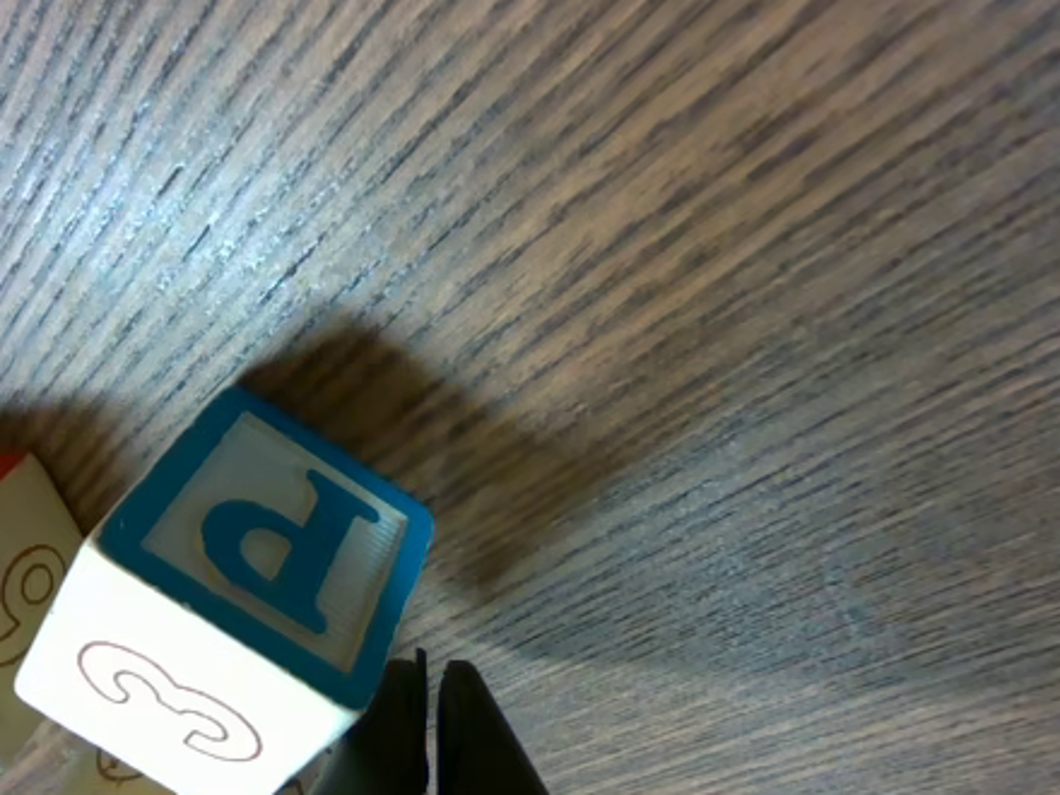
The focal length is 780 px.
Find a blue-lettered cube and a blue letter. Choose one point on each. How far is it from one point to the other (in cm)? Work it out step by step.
Blue-lettered cube: at (205, 661), depth ≈ 7.4 cm
Blue letter: at (237, 516), depth ≈ 7.9 cm
Difference across the image ≈ 1.3 cm
Depth difference = 7.9 - 7.4 = 0.5 cm
Distance = √(difference across the image² + depth difference²) = √(1.3² + 0.5²) = 1.4 cm
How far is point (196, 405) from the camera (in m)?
0.09
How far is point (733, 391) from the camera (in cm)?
7.6
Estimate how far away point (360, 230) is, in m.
0.08
